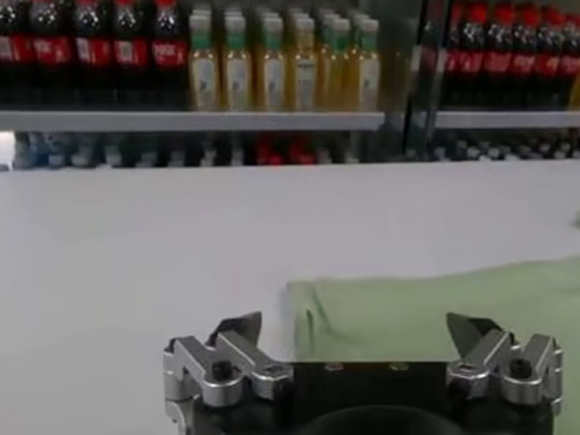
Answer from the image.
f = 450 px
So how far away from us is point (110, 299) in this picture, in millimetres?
345

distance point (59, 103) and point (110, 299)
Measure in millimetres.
740

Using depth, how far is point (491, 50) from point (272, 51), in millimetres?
520

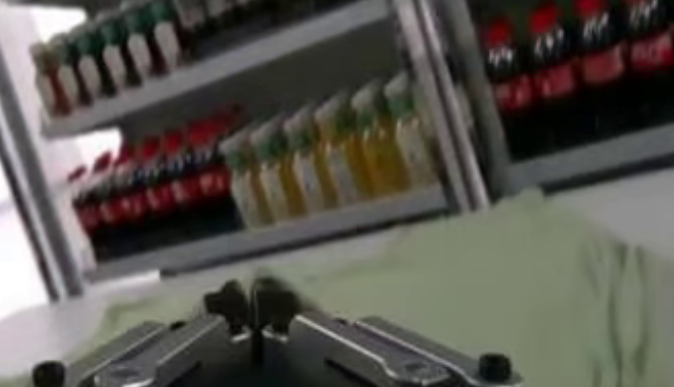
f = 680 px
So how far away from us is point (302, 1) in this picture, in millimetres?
1298

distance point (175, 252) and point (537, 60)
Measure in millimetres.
808

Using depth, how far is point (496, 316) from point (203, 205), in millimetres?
1013

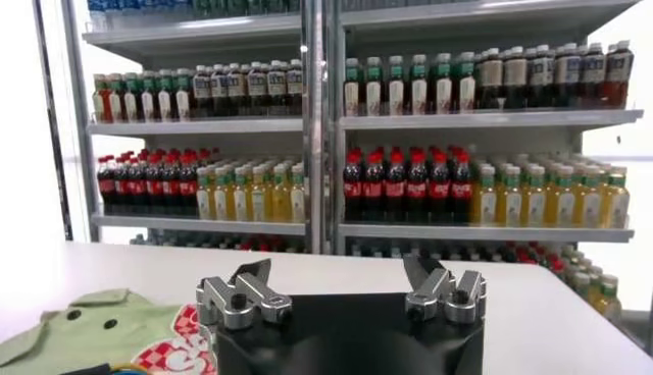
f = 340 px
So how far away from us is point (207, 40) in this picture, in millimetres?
1252

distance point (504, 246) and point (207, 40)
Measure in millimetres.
1336

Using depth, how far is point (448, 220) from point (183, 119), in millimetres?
1000

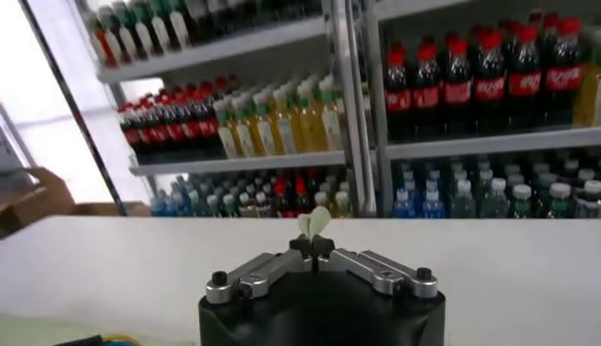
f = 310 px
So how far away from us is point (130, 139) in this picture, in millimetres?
1163

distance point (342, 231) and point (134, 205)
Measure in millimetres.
2199

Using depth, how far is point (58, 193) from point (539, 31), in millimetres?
2904

